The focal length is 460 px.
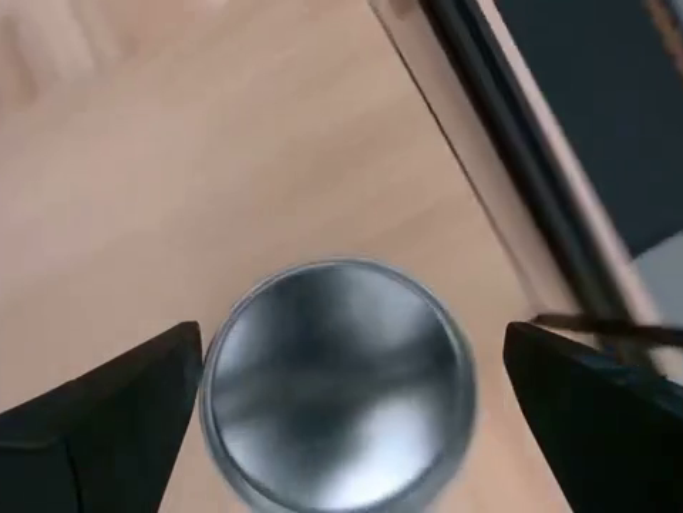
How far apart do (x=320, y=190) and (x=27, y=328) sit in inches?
5.65

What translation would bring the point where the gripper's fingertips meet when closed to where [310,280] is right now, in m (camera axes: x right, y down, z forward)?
(-0.012, -0.013, 0.002)

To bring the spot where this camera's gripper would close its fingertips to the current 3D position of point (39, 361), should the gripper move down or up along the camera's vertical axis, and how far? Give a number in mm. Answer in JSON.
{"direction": "down", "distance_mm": 27}

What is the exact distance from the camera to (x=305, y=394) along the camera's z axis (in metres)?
0.109

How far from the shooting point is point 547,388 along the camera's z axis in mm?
92

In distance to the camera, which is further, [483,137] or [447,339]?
[483,137]

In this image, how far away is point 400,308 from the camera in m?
0.115

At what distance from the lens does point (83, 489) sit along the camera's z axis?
5.9 cm

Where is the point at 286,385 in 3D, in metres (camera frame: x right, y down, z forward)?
(-0.013, 0.031, 0.109)

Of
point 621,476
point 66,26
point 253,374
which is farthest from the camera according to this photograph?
point 66,26

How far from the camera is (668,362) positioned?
26.1 centimetres

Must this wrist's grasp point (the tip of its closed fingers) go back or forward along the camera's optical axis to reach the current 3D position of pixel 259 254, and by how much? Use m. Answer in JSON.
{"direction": "forward", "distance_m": 0.099}

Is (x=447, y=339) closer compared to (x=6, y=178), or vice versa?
(x=447, y=339)

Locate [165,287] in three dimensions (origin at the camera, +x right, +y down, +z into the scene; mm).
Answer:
(-79, 14, 202)

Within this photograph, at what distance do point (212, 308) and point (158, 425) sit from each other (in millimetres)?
127

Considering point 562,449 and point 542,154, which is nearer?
point 562,449

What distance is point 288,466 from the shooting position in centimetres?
10.5

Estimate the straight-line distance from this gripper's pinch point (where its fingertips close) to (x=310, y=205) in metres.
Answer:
0.113

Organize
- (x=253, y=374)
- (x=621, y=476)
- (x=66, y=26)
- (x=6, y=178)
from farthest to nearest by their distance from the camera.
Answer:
(x=66, y=26) > (x=6, y=178) > (x=253, y=374) > (x=621, y=476)

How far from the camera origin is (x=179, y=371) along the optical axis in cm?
8.9

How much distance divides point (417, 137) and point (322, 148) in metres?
0.046

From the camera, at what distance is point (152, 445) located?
0.257ft

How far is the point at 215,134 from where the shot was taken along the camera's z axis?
0.209 meters

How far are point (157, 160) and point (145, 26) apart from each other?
0.328 ft

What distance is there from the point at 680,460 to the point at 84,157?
22.3 cm

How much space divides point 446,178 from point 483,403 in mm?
129

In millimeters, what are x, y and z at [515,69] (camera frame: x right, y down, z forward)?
(96, -103, 261)
